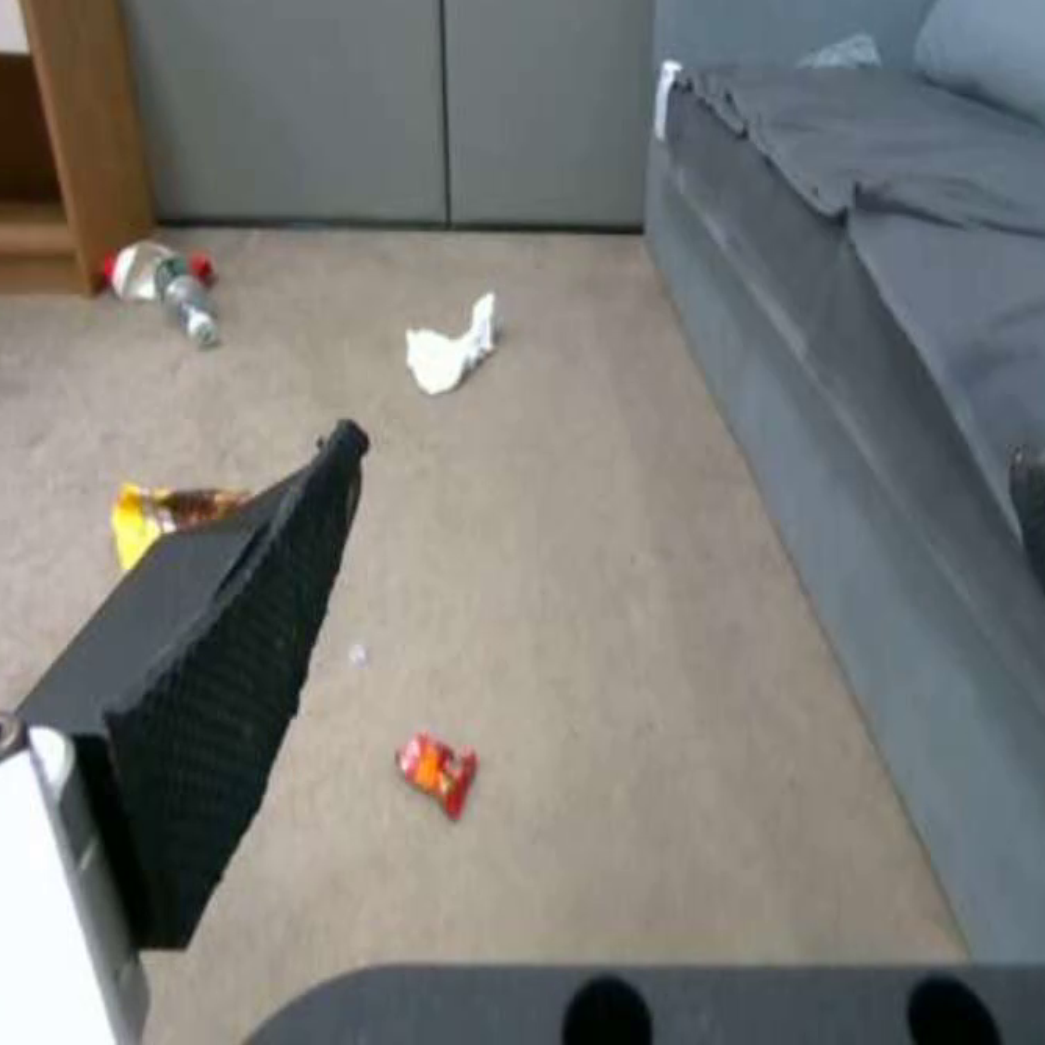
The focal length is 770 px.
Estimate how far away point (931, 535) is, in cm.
48.6
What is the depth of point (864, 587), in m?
0.61
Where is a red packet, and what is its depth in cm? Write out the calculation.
Location: (437, 770)
Endpoints: (397, 760), (469, 787)
Span in pixels = √((469 − 397)² + (787 − 760)²) = 77 px
True span ≈ 5.7 cm
Depth = focal length × true span ÷ span in pixels = 770 × 5.7 ÷ 77 = 57.0 cm
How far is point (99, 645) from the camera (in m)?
0.08
